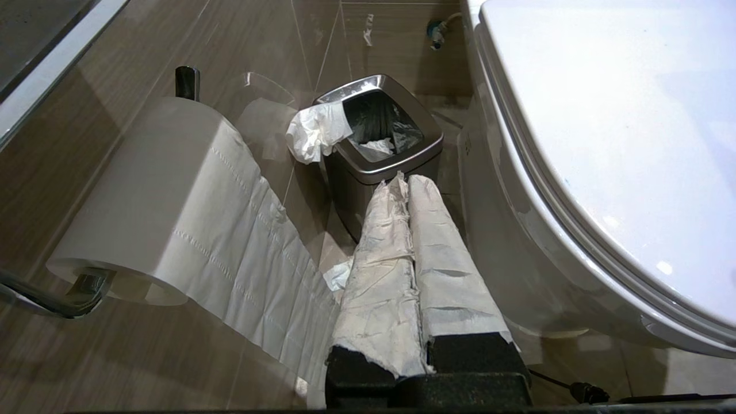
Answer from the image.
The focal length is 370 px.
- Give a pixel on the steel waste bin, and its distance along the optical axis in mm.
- (379, 138), 826 mm
